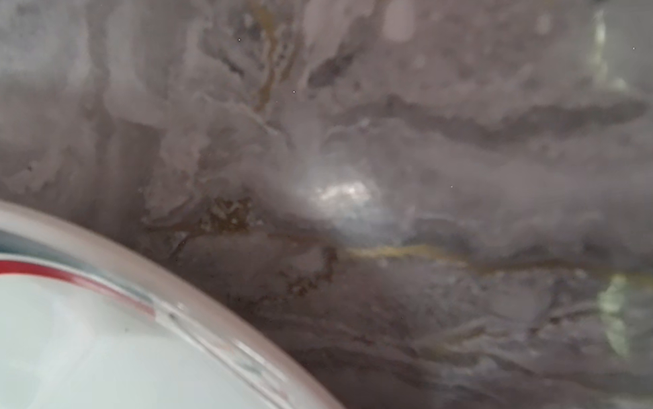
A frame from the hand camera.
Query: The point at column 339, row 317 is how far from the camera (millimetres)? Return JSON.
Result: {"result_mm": 91}
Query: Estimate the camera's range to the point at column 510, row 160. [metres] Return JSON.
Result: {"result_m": 0.069}
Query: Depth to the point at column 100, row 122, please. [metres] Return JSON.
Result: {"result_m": 0.079}
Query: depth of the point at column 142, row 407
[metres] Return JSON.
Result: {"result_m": 0.118}
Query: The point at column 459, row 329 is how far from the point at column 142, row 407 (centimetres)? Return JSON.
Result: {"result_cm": 8.5}
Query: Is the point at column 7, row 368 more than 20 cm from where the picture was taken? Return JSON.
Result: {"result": false}
